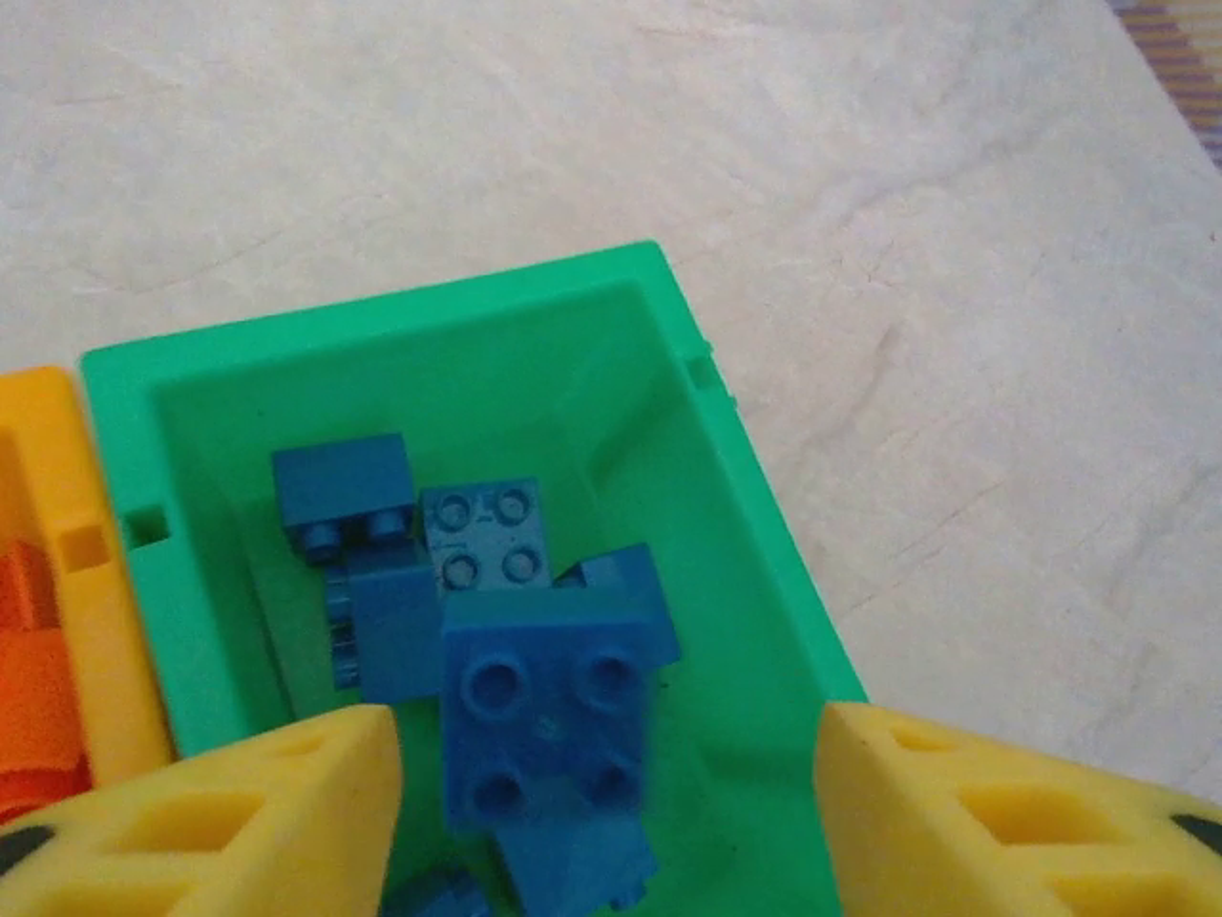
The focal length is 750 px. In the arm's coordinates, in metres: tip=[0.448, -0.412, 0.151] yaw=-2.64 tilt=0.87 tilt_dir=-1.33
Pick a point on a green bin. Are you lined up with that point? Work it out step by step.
Green bin: at (382, 323)
Where the gripper would land if lowered vertically: (474, 751)
Offset right in the picture ~ -0.033 m
Offset up in the picture ~ 0.079 m
Picture right, in the arm's axes = (cos(yaw), sin(yaw)) = (cos(-2.64), sin(-2.64)) = (-0.877, -0.481)
Picture up, in the arm's axes = (-sin(yaw), cos(yaw)) = (0.481, -0.877)
Move = offset right * picture right + offset up * picture up = -0.033 * (-0.877, -0.481) + 0.079 * (0.481, -0.877) = (0.067, -0.053) m
Target = tip + move = (0.448, -0.412) + (0.067, -0.053) = (0.515, -0.465) m
Length of the move = sqrt(0.067**2 + (-0.053)**2) = 0.085 m
Lined up (within 0.02 m)? 0.085 >= 0.02, so no
